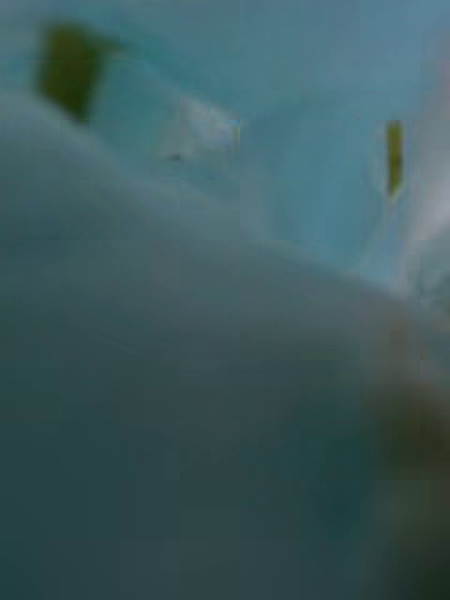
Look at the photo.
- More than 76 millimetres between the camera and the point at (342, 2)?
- yes
